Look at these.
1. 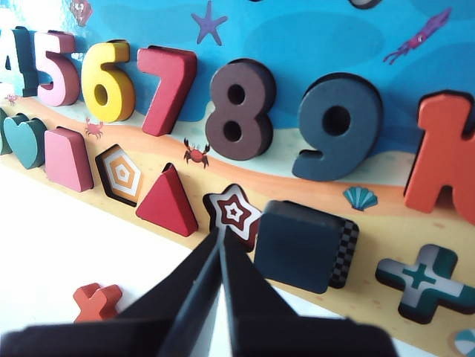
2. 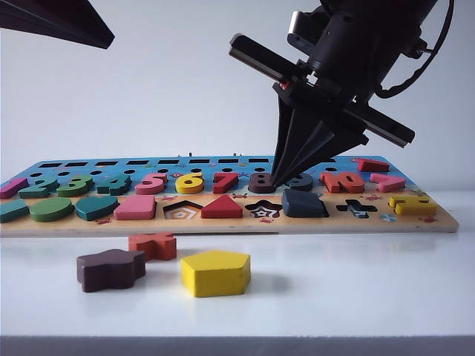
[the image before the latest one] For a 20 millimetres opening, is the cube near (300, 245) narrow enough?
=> No.
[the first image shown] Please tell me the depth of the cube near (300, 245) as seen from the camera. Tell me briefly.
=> The cube near (300, 245) is at a depth of 139 millimetres.
